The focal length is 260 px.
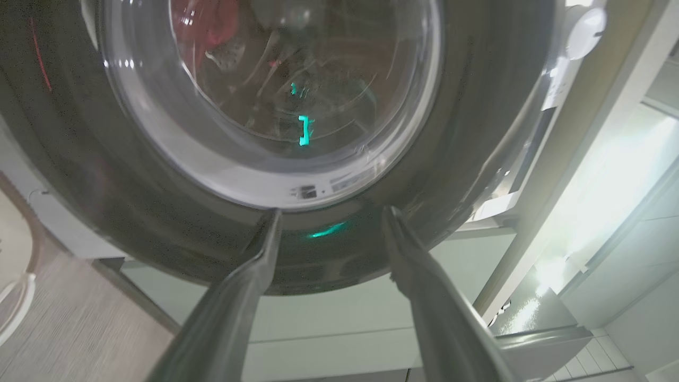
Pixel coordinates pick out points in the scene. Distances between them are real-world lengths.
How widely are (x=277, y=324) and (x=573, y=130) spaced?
2.432 ft

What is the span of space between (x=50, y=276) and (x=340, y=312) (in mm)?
584

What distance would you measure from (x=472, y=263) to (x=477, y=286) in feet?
0.353

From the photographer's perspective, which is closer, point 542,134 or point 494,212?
point 542,134

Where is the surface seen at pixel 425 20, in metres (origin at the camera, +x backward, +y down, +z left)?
(-0.259, -0.163, -0.088)

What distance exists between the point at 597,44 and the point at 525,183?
22.6 centimetres

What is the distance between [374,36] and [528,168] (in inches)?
13.35

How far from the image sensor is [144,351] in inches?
25.94

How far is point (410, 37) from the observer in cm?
27.5

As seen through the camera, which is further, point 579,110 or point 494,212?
point 494,212

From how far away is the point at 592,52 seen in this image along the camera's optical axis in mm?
311

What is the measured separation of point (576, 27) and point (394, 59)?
0.659ft

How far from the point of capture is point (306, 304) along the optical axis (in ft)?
2.010

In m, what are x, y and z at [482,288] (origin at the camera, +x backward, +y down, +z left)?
(-0.630, 0.258, -0.353)

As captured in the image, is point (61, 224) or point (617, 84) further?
point (61, 224)

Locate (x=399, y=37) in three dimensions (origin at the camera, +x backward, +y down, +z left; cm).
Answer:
(-28.0, -15.6, -6.6)

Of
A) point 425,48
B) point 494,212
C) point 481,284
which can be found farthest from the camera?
point 481,284

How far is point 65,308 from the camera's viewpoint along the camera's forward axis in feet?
1.508

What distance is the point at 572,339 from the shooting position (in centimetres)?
111.8

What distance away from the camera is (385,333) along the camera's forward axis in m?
0.760

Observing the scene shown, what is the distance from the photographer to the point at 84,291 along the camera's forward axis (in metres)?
0.505

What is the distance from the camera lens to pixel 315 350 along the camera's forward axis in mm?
819

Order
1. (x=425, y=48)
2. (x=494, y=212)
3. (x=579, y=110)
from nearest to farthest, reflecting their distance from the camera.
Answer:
(x=425, y=48), (x=579, y=110), (x=494, y=212)
